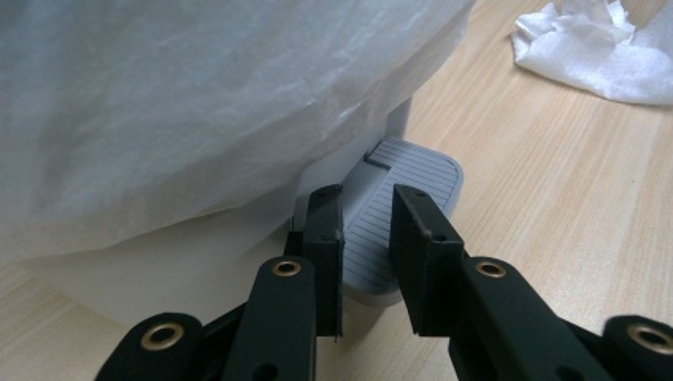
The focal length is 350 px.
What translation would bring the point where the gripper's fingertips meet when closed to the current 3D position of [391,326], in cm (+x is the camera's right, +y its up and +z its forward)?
(1.1, -4.2, 1.3)

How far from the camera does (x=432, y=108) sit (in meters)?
0.21

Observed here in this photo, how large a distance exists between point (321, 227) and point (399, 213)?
23 millimetres

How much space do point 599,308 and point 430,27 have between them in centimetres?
12.8

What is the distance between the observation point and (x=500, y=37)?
0.876 ft

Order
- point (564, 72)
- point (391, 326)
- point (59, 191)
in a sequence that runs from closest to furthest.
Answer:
point (59, 191) → point (391, 326) → point (564, 72)

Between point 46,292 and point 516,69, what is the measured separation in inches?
11.42

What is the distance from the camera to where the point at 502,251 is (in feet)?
0.47

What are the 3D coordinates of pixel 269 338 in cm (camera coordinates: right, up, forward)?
(-0.9, -2.1, 4.8)

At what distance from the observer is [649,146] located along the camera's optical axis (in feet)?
0.60

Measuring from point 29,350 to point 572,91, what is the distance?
30.3 centimetres

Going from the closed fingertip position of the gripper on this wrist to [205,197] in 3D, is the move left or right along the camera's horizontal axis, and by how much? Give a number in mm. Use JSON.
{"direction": "left", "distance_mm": 30}

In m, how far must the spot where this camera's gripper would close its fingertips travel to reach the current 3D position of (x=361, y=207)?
0.004

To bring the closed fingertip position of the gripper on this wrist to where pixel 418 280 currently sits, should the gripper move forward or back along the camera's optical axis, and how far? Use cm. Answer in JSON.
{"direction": "back", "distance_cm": 4.1}

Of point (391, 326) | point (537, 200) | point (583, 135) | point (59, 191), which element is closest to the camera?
point (59, 191)

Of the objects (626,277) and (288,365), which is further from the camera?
(626,277)

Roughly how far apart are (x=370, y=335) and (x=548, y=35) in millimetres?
218

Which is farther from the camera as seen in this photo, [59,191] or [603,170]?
[603,170]

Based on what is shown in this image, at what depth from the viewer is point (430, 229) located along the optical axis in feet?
0.23

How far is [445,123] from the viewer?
202 millimetres

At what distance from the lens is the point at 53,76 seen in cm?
3.4

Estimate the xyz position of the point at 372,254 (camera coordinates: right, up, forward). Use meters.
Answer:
(0.010, -0.019, 0.100)

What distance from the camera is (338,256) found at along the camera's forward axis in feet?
0.24

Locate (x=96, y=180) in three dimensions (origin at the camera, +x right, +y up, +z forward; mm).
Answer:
(-30, 1, 42)

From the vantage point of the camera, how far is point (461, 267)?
6.5 centimetres

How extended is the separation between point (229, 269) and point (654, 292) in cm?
15.6

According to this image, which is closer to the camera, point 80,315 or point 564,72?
point 80,315
